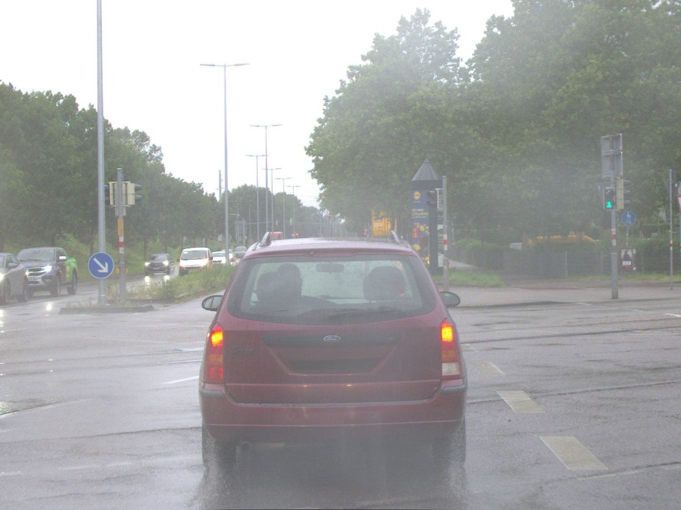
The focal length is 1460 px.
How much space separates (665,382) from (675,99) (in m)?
55.9

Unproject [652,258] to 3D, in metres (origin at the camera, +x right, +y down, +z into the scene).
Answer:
(14.00, 0.16, 65.61)

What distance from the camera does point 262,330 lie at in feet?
26.8

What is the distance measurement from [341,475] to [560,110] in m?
65.5

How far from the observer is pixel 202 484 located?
817 cm

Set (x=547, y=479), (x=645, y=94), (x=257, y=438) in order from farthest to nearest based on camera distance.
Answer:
(x=645, y=94) → (x=547, y=479) → (x=257, y=438)

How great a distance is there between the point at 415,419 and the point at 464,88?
6344 cm

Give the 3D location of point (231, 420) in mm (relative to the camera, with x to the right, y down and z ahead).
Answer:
(-609, 920, 8136)

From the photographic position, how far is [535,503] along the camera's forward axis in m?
8.25

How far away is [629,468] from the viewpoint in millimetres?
9596

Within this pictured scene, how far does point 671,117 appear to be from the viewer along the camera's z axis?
223ft

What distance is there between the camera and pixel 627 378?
14935 mm

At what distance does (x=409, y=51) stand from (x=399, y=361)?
6482 centimetres

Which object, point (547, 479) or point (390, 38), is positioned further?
point (390, 38)

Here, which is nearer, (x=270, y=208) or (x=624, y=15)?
(x=270, y=208)

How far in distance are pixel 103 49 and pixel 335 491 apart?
25.6 metres

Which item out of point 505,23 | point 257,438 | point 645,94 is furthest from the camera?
point 505,23

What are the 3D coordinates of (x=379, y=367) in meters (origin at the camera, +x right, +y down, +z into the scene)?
(0.21, 0.63, 8.17)

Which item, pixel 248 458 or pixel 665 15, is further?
pixel 665 15

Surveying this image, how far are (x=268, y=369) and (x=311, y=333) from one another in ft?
1.03

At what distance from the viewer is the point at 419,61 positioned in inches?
2817

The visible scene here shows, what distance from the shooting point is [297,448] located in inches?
321

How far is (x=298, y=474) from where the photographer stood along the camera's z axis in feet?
26.6
